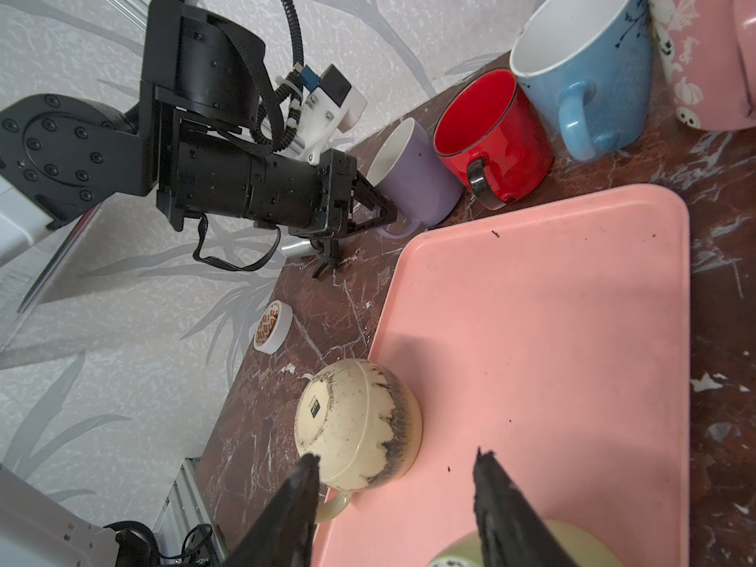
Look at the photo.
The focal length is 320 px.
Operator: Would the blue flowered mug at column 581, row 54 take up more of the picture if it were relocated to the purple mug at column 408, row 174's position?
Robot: No
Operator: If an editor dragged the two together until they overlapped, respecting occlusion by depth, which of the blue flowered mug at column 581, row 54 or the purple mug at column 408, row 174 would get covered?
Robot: The purple mug
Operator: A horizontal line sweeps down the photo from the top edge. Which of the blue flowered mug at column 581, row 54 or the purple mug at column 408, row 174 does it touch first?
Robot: The blue flowered mug
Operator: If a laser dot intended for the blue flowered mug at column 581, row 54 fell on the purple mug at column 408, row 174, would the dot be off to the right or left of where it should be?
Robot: Left
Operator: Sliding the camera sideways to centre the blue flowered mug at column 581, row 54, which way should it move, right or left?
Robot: Right
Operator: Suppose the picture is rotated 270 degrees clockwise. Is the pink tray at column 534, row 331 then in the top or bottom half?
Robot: Top
